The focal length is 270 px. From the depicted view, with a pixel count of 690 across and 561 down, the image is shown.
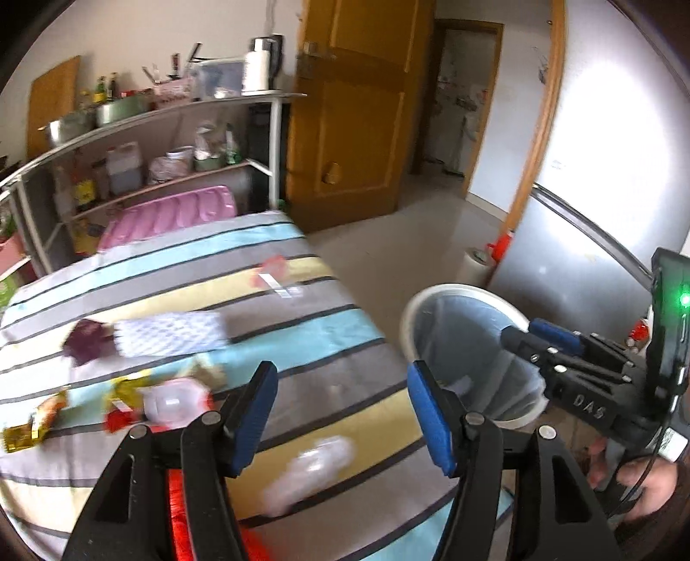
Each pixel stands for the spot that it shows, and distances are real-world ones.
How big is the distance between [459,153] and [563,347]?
382.2 centimetres

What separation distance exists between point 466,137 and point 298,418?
12.926ft

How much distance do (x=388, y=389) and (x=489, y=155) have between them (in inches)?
99.78

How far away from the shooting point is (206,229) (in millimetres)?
368

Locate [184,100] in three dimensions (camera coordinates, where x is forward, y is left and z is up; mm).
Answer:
(658, 587, 734)

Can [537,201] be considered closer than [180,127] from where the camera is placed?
Yes

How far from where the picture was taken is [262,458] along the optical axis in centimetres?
15.7

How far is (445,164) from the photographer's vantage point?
2.943 meters

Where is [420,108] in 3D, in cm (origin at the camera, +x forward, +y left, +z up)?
(218.9, -83.1, 197.0)

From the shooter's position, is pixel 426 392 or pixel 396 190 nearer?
pixel 426 392

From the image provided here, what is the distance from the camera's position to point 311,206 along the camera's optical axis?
1.277m

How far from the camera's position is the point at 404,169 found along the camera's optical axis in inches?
58.98

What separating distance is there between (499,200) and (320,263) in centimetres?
242.0

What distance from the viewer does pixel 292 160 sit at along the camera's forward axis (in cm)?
105.7

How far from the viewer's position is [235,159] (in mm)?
1043

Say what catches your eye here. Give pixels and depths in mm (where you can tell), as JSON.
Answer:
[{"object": "purple wrapper", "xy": [86, 341]}, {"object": "striped table", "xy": [302, 337], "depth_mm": 243}, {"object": "red wrapper", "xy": [274, 272], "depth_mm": 262}, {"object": "wooden door", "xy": [358, 108], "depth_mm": 1047}, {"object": "metal shelf rack", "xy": [275, 147], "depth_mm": 870}, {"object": "clear lid", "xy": [173, 401]}]

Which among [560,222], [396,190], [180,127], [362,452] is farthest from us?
[396,190]

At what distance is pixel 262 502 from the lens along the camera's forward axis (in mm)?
131
